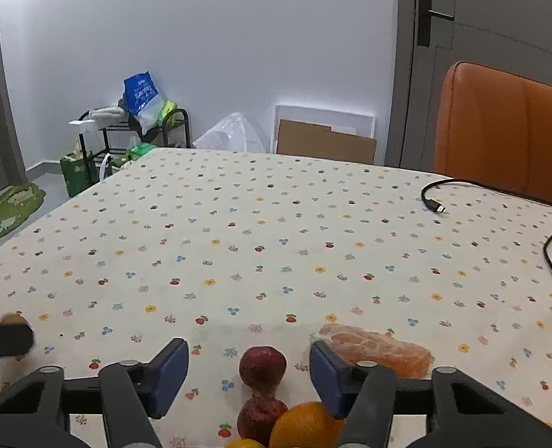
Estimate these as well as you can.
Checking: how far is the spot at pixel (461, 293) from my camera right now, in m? 0.253 meters
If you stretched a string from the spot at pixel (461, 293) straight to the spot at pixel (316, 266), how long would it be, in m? 0.116 meters
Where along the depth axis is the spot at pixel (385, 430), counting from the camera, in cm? 6.2 centimeters
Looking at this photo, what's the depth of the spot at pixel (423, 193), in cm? 39.9 centimeters
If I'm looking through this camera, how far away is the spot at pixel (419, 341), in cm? 21.3 centimeters
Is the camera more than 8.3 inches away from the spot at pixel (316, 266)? yes
